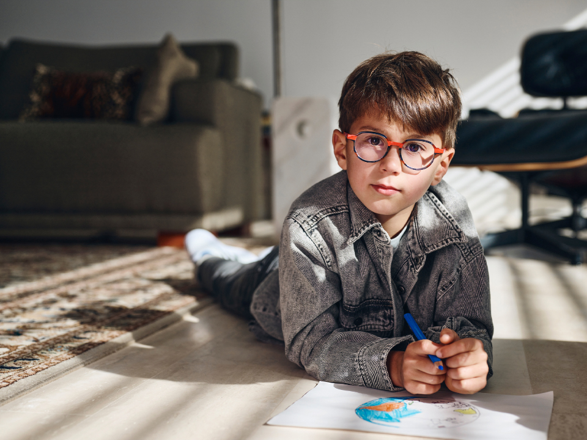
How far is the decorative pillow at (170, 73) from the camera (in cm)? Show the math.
Opposite edges: (175, 38), (137, 122)
True span ≈ 36.7 cm
Span in the image = √((175 - 137)² + (122 - 38)²) = 92 px
Focal length ≈ 520 px
Depth = focal length × true span / span in the image = 520 × 36.7 / 92 = 207.4 cm
